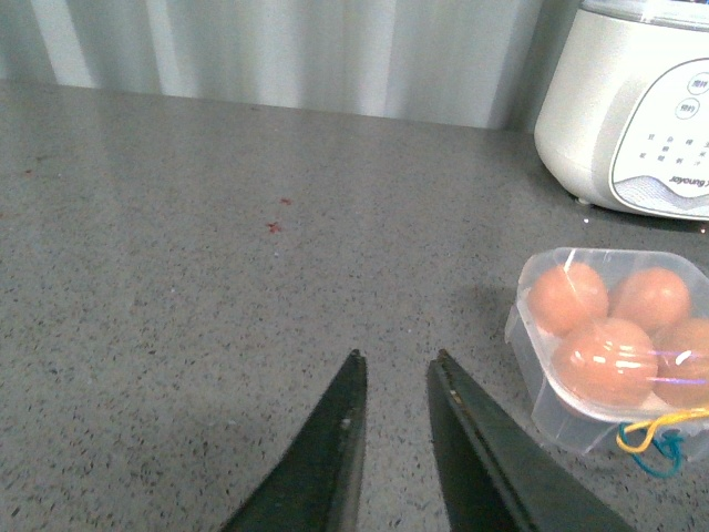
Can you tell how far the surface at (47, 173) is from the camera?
~42.8 centimeters
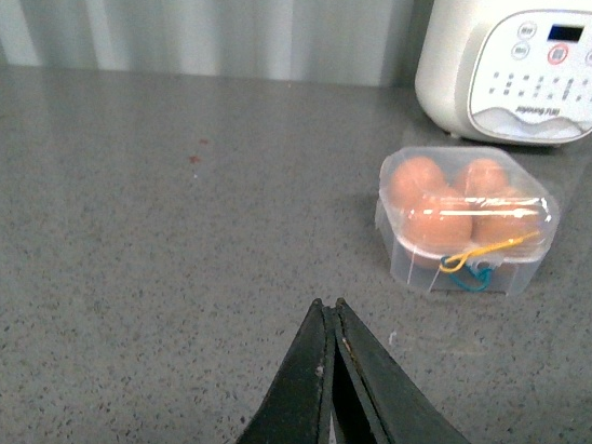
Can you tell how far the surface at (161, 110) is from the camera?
~57.3 centimeters
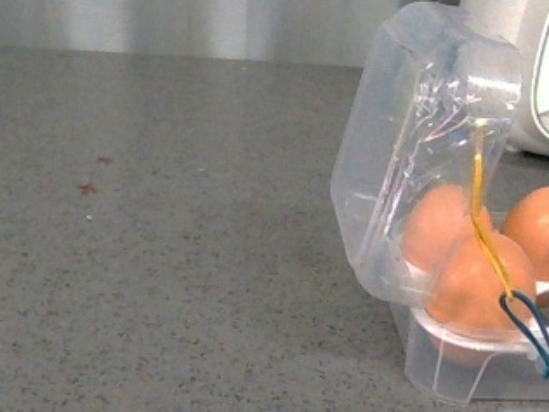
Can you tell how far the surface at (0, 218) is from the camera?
~39.4 centimeters
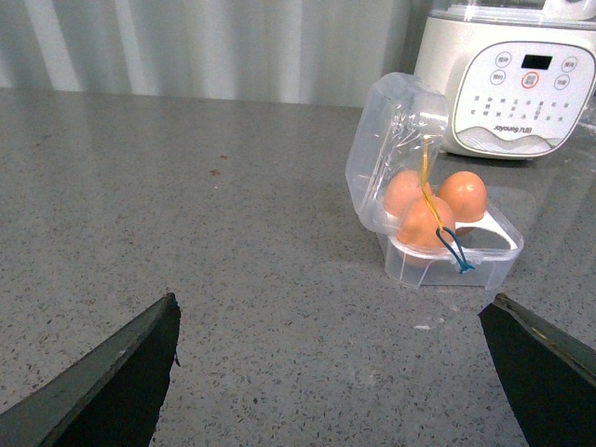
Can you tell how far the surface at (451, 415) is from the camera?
~18.9 centimeters
